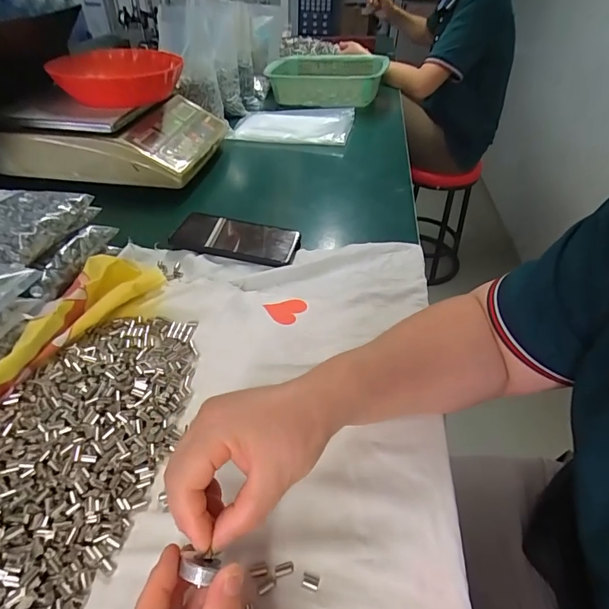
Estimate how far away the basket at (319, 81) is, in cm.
105.4
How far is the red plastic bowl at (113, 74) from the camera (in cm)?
68.2
